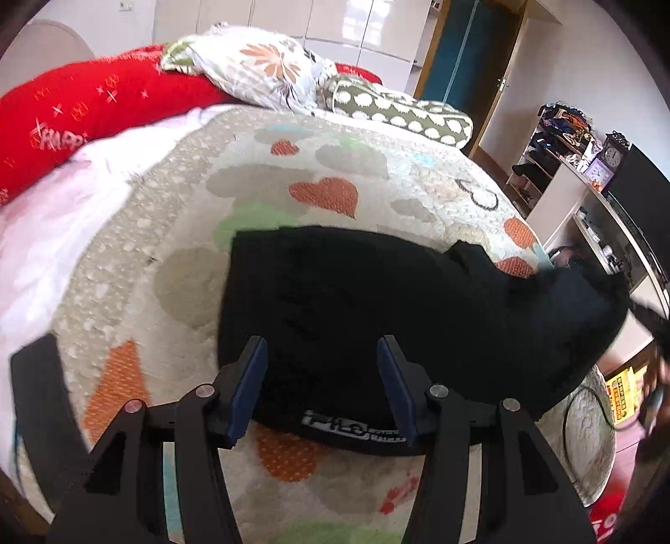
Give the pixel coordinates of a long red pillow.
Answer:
(96,109)

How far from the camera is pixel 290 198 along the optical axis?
305 millimetres

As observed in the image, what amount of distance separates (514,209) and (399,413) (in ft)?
1.822

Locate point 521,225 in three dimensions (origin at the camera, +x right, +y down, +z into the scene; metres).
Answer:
(0.379, -0.093, 0.378)

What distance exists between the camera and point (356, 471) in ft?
0.438

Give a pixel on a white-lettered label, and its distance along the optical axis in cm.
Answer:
[356,431], 13.2 cm

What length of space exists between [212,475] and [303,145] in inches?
17.04

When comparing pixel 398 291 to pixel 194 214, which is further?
pixel 194 214

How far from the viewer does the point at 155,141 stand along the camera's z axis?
348 mm

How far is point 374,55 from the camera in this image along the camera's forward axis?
1406 millimetres

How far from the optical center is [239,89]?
451 mm

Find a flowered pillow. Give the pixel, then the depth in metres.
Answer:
[260,71], 0.431 metres

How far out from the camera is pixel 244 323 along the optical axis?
160 millimetres

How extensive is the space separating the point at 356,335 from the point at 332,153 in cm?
32.5

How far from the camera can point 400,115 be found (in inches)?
21.26

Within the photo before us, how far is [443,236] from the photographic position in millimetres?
310

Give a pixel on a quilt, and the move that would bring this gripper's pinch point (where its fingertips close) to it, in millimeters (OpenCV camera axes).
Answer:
(293,176), offset (-40, -170, 206)

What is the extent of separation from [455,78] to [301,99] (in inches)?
113.74

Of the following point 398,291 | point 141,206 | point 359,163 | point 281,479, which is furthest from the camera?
point 359,163

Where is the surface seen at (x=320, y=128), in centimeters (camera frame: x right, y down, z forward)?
(-0.4, -30.8, 48.4)

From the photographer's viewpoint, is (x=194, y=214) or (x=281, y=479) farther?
(x=194, y=214)

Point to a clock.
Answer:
[614,155]
